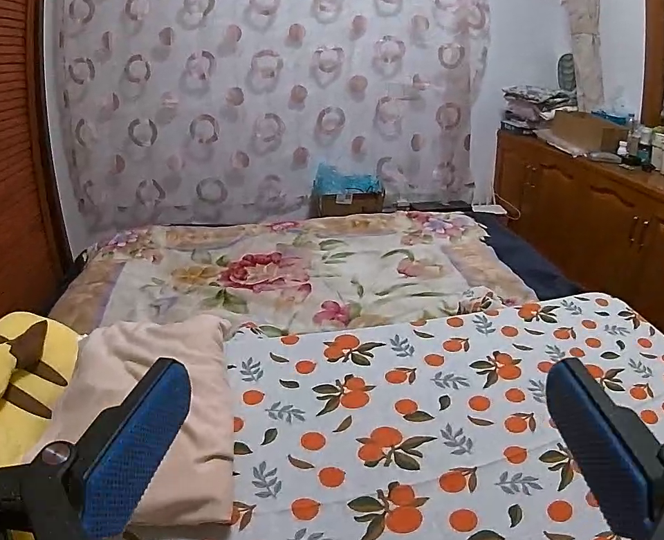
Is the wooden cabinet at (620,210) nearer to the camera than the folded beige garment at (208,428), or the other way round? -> The folded beige garment
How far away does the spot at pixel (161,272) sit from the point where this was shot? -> About 1219 millimetres
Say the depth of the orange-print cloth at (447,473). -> About 306 millimetres
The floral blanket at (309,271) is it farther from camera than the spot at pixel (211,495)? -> Yep
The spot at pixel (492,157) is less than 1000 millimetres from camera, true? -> Nope
